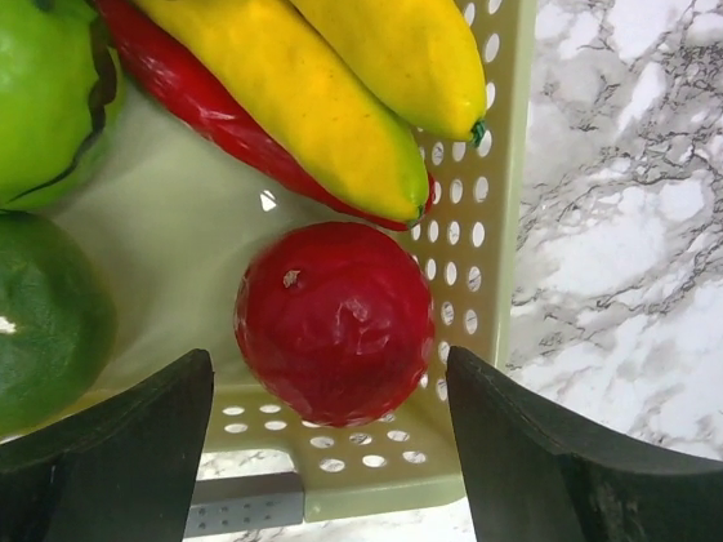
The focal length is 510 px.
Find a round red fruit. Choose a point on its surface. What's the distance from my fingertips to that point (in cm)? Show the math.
Where the fingertips would meet: pixel (328, 361), depth ≈ 14.9 cm
Round red fruit: pixel (333, 318), depth ≈ 15.4 cm
Forward = object depth − fingertip depth = 15.4 − 14.9 = 0.5 cm
Right of the fingertips ≈ 0.1 cm
Down from the fingertips ≈ -1.2 cm
Total distance = √(forward² + right² + down²) = √(0.5² + 0.1² + (-1.2)²) = 1.3 cm
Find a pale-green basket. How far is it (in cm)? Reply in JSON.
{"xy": [490, 174], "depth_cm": 16.4}
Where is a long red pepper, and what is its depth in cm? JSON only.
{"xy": [191, 93], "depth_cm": 17.5}
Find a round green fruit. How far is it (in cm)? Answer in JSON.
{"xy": [10, 325], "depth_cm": 14.4}
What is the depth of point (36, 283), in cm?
14.7
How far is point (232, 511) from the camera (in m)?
0.146
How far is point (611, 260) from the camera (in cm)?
27.3
